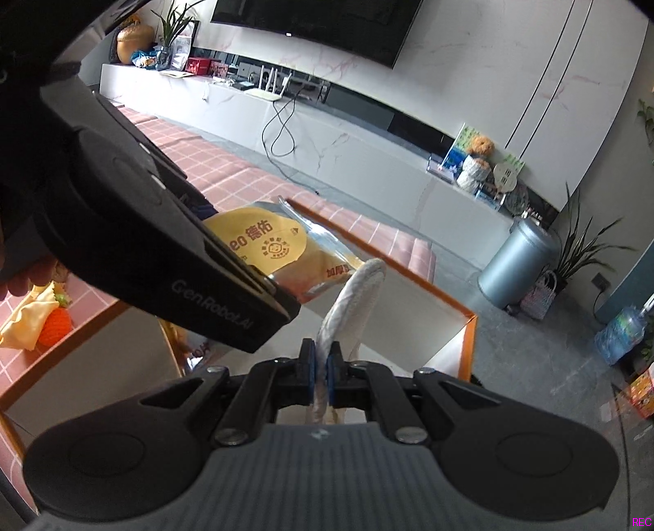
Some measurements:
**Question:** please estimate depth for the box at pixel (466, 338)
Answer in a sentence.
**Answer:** From the lens, the box at pixel (466, 338) is about 238mm away.

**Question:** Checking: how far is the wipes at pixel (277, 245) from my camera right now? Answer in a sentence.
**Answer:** Along the camera's viewing axis, the wipes at pixel (277, 245) is 158mm out.

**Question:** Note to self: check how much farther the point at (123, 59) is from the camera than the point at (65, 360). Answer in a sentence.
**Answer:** Behind the point at (65, 360), at a greater camera distance, sits the point at (123, 59), by 1446mm.

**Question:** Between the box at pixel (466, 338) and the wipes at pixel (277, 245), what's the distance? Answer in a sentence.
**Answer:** Going straight from the box at pixel (466, 338) to the wipes at pixel (277, 245) covers 180mm.

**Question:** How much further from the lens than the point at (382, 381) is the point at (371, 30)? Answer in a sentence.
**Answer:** The point at (371, 30) sits deeper in the scene than the point at (382, 381), by 1024mm.

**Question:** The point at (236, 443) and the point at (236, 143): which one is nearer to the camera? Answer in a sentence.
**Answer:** Of the point at (236, 443) and the point at (236, 143), the camera is closer to the point at (236, 443).

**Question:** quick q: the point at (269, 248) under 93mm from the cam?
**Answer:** No.

